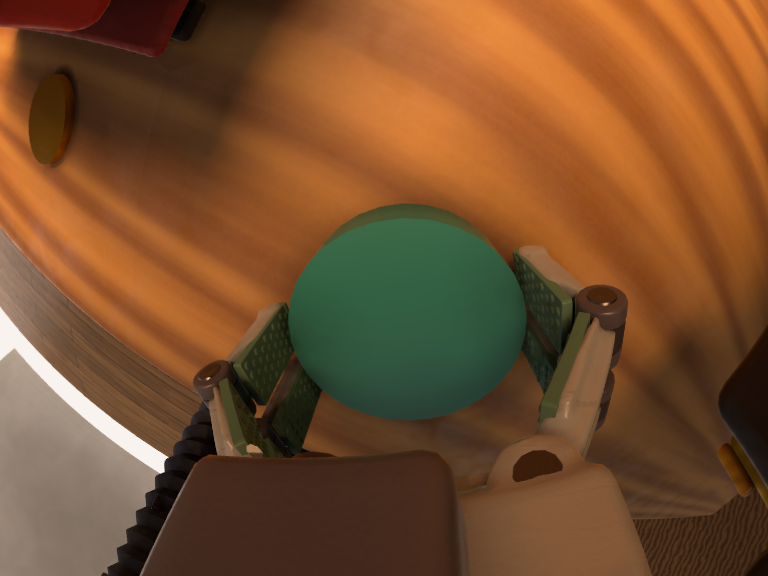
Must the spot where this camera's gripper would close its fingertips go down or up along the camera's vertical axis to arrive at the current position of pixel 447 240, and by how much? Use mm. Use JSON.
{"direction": "up", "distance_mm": 36}

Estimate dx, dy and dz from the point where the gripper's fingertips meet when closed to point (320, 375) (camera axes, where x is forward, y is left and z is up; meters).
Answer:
(0.007, 0.039, -0.020)

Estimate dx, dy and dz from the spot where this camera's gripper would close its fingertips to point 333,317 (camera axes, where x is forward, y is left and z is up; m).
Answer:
(-0.008, 0.030, 0.008)

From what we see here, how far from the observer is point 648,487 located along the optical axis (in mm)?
246

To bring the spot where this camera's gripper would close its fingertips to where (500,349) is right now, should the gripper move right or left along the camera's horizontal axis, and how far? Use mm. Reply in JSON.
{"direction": "right", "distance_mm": 39}

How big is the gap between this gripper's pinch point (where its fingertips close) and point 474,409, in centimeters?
8.7

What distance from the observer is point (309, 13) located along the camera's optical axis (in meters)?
0.097

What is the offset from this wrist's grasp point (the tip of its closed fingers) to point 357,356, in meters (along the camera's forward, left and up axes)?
(0.000, 0.021, -0.010)

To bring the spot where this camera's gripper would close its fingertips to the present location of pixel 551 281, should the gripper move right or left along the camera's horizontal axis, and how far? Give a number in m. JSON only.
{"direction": "right", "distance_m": 0.043}

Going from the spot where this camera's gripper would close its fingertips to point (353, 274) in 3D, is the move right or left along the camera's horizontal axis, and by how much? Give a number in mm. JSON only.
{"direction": "left", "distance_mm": 21}

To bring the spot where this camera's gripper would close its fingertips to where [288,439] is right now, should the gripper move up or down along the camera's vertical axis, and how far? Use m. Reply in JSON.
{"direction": "down", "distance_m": 0.040}

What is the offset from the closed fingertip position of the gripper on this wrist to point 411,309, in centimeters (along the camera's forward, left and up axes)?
(-1.2, 0.0, 1.1)

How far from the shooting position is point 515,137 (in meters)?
0.116

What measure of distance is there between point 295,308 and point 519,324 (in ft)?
0.301

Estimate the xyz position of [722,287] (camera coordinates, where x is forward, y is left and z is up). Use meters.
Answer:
(0.132, -0.235, 0.000)

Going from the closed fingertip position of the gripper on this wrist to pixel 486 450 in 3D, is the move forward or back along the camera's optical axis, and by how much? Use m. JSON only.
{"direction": "forward", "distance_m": 0.067}

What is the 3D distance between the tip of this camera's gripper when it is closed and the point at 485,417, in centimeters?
9.8

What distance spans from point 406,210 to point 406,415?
97 mm

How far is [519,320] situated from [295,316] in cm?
9.2

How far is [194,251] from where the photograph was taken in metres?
0.149
